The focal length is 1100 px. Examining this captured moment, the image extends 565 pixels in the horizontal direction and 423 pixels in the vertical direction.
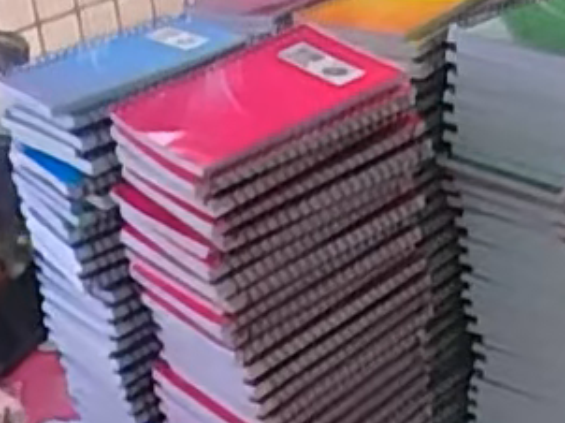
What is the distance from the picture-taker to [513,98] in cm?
57.7

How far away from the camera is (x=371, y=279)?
0.59 metres

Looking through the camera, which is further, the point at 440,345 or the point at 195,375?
the point at 440,345

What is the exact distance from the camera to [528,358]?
0.65 metres

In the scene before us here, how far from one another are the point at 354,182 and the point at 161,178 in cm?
9.9

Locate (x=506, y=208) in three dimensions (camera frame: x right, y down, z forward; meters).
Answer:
(0.124, -0.002, 0.616)

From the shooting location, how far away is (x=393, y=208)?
22.98 inches

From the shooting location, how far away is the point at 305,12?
2.142 ft

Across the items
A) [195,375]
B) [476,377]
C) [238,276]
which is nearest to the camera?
[238,276]

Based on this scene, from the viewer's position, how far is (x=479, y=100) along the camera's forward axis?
0.59 metres

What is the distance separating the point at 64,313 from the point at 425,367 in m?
0.22

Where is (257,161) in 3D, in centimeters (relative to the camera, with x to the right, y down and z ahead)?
(-1.2, -2.3, 50.1)

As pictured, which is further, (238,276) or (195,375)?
(195,375)

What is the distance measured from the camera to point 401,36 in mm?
610

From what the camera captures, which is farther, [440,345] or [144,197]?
[440,345]

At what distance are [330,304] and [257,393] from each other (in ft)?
0.20

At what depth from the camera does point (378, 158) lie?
555 mm

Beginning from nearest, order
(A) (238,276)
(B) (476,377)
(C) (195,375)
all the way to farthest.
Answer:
(A) (238,276) < (C) (195,375) < (B) (476,377)

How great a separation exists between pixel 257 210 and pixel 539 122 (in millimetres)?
160

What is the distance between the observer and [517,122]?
57.9 cm

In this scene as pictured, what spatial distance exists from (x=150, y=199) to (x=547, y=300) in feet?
0.77

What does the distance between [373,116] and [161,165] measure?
0.356 ft

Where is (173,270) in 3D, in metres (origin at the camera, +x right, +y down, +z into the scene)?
(-0.056, 0.030, 0.559)
